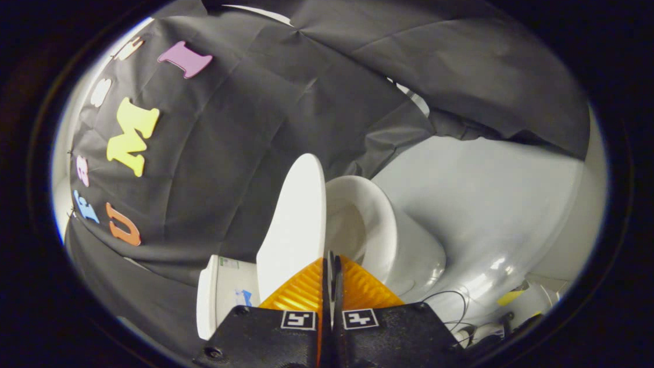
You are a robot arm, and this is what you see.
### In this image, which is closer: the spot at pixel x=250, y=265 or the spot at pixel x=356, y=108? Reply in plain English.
I'd say the spot at pixel x=250, y=265.

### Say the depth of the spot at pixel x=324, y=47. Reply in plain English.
Somewhere near 60.6 centimetres.

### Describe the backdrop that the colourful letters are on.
The letters are on a creased black sheet.

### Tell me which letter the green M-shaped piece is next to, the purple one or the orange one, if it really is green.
The M is yellow, not green.

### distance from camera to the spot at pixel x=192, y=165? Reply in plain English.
Roughly 74.2 centimetres.

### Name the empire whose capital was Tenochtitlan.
Tenochtitlan was the capital of the Aztec Empire.

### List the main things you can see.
There are colourful letters on a black sheet, a white cup-like container, a flat rounded white object, a white object at the lower left, a large pale grey surface, some cables and a gripper with orange fingers.

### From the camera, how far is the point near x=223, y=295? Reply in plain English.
Depth: 36.6 centimetres.

